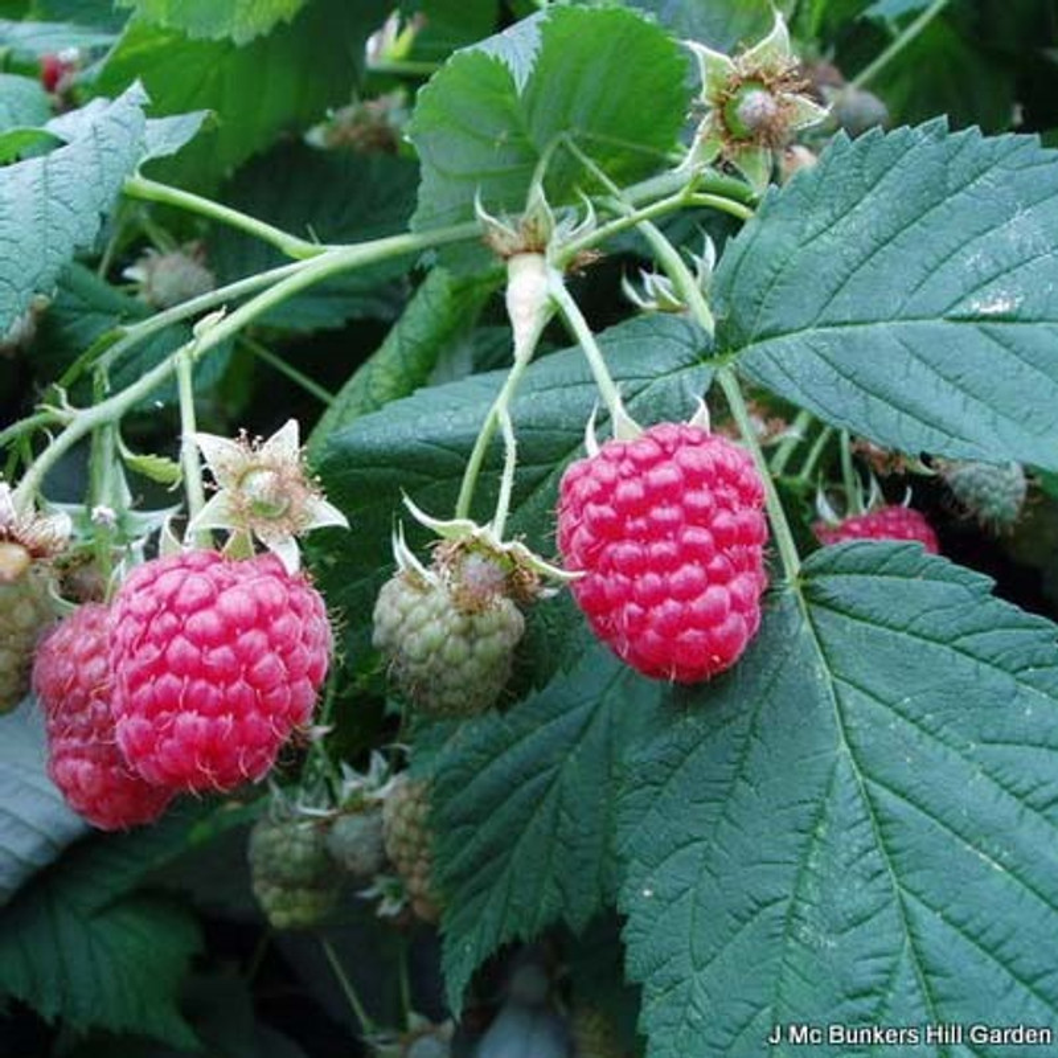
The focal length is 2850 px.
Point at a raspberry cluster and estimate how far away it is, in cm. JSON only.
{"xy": [179, 683], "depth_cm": 25.7}
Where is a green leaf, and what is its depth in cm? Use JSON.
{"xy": [450, 434], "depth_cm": 28.8}
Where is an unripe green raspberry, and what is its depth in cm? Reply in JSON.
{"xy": [446, 642], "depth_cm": 26.6}
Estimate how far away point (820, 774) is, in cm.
26.4
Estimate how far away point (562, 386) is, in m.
0.289
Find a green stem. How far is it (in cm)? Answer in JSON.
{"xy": [230, 329], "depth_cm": 28.2}
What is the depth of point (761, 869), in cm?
26.1
